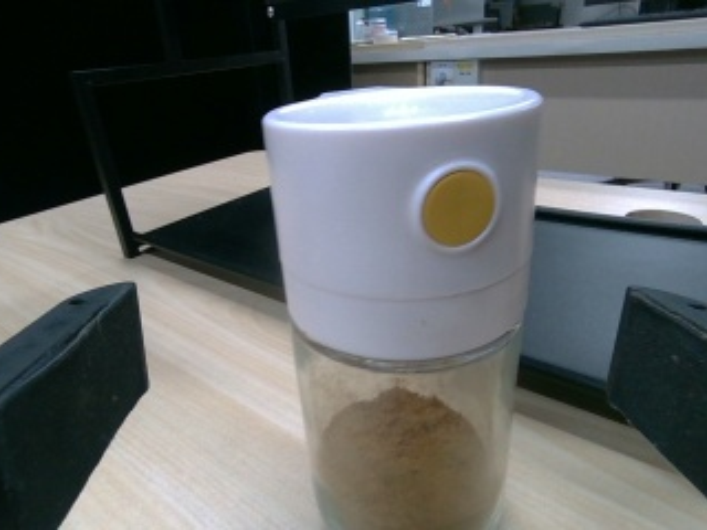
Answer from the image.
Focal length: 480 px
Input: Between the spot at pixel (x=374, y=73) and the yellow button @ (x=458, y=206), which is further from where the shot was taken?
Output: the spot at pixel (x=374, y=73)
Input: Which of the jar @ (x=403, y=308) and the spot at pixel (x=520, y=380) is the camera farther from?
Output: the spot at pixel (x=520, y=380)
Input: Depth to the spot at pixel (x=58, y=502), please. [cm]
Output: about 6.5 cm
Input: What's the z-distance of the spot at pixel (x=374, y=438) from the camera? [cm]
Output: about 11.8 cm
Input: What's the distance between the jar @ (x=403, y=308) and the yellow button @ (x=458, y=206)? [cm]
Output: about 2.3 cm
